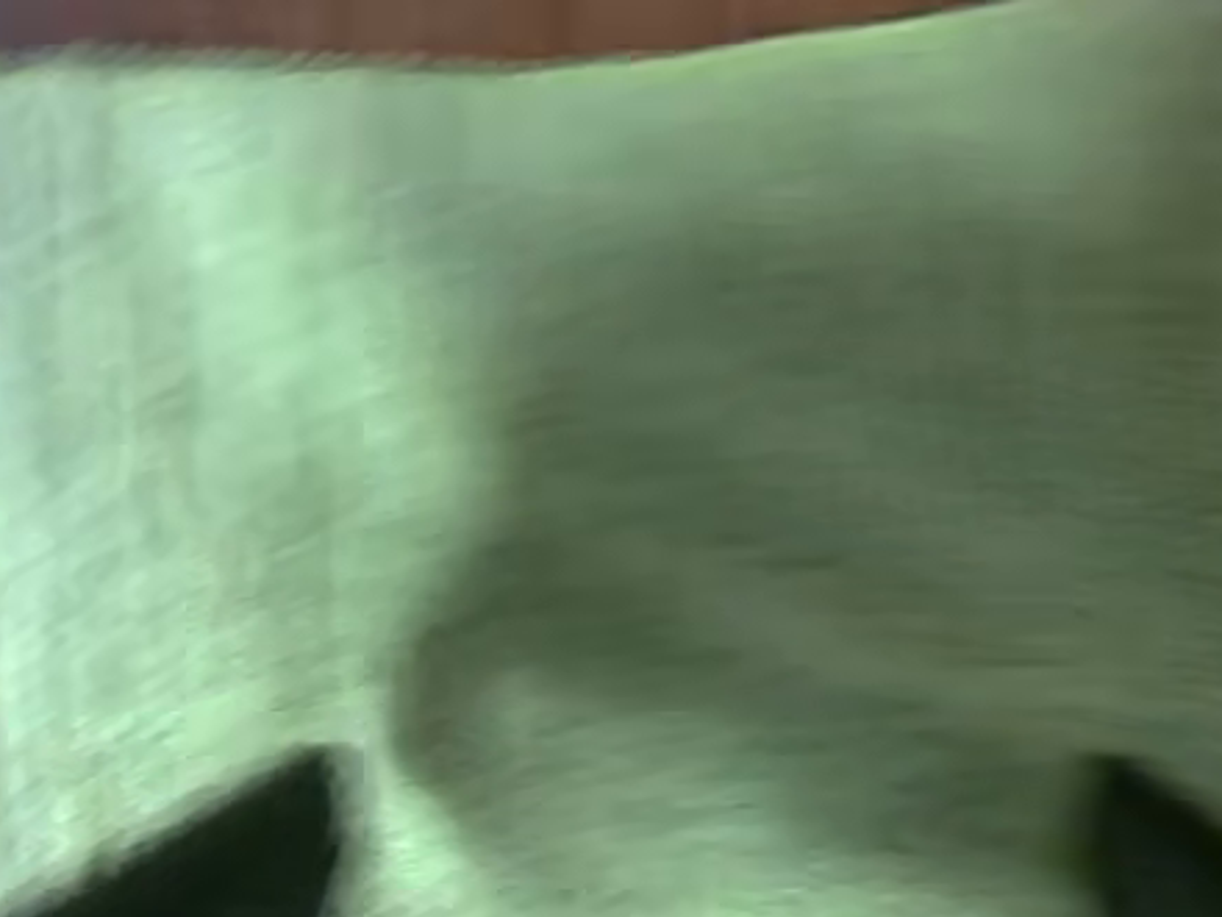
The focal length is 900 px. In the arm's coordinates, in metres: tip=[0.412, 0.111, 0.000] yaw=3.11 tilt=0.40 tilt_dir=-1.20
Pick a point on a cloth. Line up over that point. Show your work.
Cloth: pixel (740, 443)
Spot straight below the gripper: (723, 792)
Error right in the image ≈ 0.002 m
Error up in the image ≈ 0.041 m
Image right, in the arm's axes = (cos(yaw), sin(yaw)) = (cos(3.11), sin(3.11)) = (-1.000, 0.032)
Image up, in the arm's axes = (-sin(yaw), cos(yaw)) = (-0.032, -1.000)
Move = error right × image right + error up × image up = 0.002 × (-1.000, 0.032) + 0.041 × (-0.032, -1.000) = (-0.003, -0.041) m
Target = tip + move = (0.412, 0.111) + (-0.003, -0.041) = (0.409, 0.070) m
Distance to move = √((-0.003)² + (-0.041)²) = 0.041 m
Lined up before the move (within 0.02 m)? 0.041 ≥ 0.02, so no
